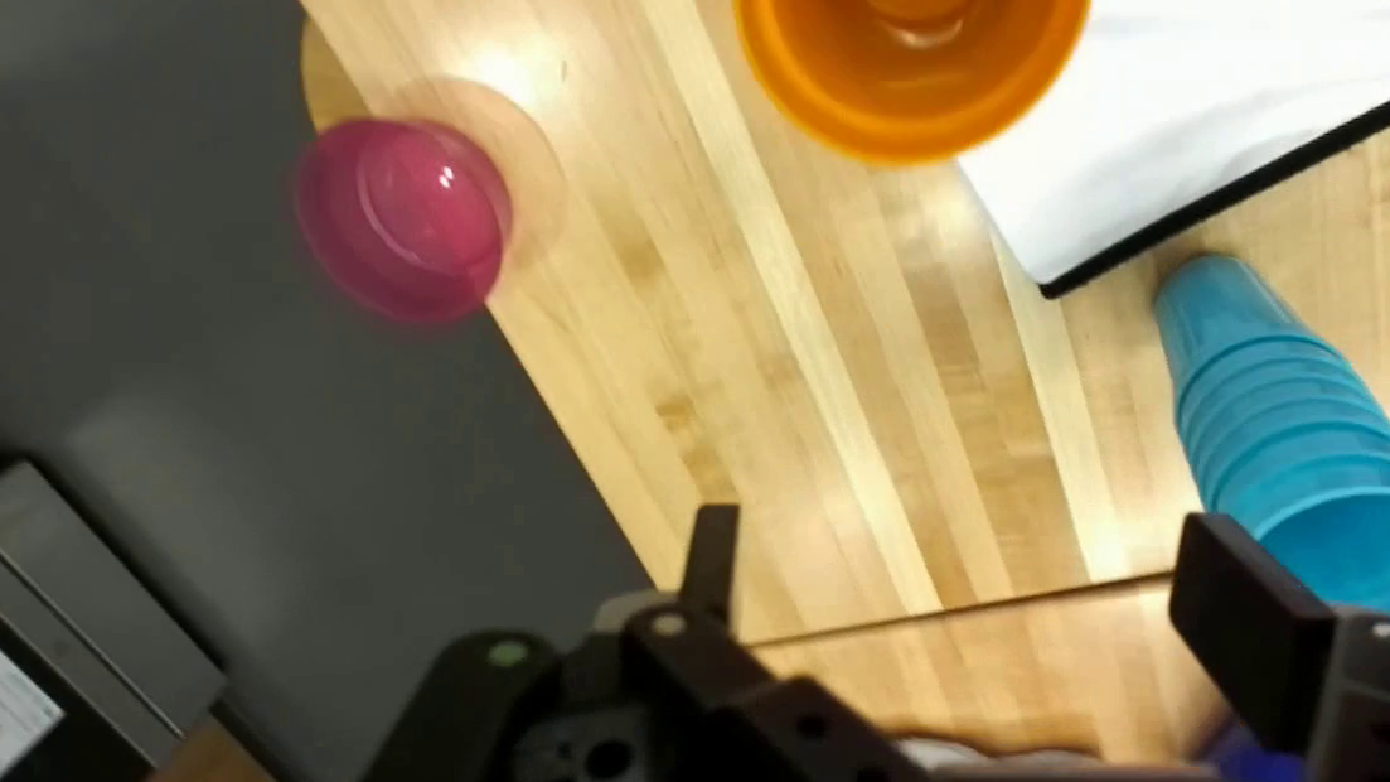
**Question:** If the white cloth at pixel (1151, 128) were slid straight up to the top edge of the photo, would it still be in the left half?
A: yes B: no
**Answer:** B

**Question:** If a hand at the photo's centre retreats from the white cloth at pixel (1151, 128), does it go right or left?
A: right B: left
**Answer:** B

